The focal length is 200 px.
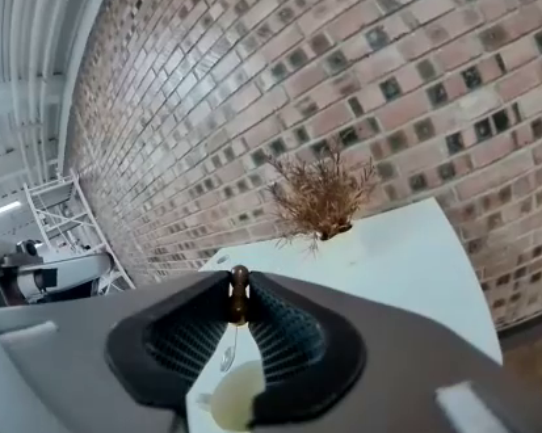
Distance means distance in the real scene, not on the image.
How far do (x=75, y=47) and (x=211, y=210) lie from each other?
1.792 m

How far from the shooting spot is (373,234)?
1.559 feet

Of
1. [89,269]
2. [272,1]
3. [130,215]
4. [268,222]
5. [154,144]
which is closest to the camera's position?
[89,269]

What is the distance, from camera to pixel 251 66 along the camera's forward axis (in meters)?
0.461

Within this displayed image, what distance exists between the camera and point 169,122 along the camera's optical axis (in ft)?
2.250

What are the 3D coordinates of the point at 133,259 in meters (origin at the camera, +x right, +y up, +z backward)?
(-1.304, -0.462, -1.656)

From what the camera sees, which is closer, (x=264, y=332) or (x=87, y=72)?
(x=264, y=332)

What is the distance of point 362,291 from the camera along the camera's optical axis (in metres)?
0.349

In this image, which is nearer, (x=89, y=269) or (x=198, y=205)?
(x=89, y=269)

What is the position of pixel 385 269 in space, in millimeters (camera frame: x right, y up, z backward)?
(218, -106, -365)

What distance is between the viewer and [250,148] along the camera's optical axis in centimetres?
60.0

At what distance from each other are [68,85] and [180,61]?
1.712 meters

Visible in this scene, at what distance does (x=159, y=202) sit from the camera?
3.212ft

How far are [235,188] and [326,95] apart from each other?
0.429m

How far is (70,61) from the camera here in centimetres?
84.1

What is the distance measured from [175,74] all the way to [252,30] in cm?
35.5

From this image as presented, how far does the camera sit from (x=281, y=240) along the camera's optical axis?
0.697 meters
